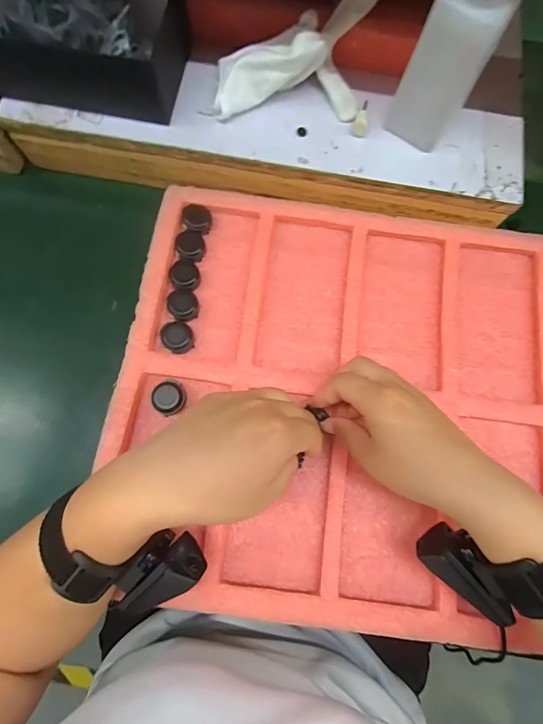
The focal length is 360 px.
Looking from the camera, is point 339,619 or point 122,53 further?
point 122,53

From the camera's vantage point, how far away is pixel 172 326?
1.104ft

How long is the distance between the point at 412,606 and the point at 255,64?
1.571 ft

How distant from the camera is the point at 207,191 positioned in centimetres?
37.1

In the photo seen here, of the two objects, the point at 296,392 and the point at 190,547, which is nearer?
the point at 190,547

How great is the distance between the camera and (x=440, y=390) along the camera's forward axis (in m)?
0.337

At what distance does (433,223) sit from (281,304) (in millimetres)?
180

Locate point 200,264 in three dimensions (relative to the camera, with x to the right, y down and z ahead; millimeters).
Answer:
(-72, -98, 364)

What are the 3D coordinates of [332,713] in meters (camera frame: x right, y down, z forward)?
(0.040, 0.230, 0.236)

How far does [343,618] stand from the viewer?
0.282 meters

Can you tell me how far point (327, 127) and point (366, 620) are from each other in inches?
16.90

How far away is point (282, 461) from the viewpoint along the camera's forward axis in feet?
0.725

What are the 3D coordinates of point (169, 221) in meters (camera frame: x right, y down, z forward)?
(-0.101, -0.138, 0.356)

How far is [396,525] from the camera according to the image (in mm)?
314

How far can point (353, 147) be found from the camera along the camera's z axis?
34.2 centimetres

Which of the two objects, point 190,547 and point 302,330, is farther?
point 302,330

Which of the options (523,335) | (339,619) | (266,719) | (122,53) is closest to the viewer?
(266,719)

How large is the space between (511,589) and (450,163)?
1.141 feet

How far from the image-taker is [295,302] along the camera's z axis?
35.6cm

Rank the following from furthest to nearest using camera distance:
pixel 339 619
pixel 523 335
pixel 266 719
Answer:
pixel 523 335
pixel 339 619
pixel 266 719

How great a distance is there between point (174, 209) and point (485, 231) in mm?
316

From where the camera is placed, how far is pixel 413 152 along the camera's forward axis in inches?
13.42

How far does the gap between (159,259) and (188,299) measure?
4.8 centimetres
